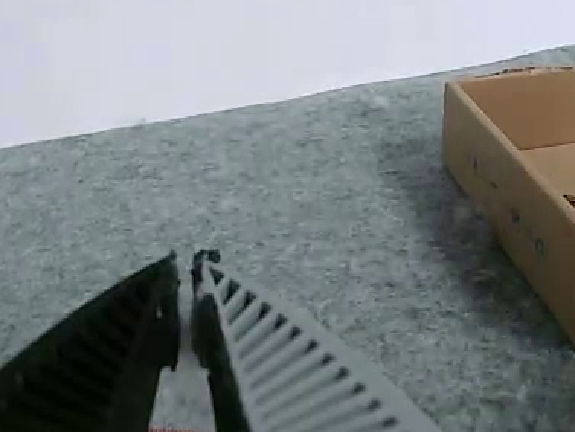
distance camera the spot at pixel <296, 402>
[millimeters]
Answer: 94
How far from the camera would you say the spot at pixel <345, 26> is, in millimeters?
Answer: 483
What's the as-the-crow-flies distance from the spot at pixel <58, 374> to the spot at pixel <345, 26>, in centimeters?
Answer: 42.3
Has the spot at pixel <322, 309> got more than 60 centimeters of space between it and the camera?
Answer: No
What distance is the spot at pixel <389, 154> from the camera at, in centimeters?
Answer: 42.5
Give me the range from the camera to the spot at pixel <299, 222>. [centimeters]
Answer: 37.1
